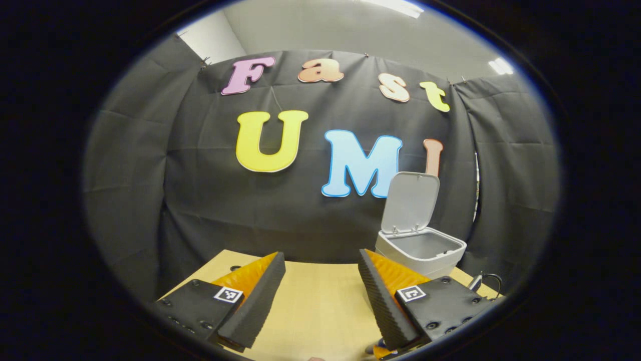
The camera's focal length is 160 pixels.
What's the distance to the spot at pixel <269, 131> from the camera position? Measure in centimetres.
63.5 centimetres

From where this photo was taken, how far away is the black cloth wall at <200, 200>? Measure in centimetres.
62.1 centimetres

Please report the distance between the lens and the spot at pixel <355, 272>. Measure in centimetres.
61.9 centimetres

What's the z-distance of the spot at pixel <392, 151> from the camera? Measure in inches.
24.6 inches

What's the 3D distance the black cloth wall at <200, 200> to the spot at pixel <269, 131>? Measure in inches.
19.6 inches

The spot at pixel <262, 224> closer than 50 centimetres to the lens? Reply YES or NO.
NO

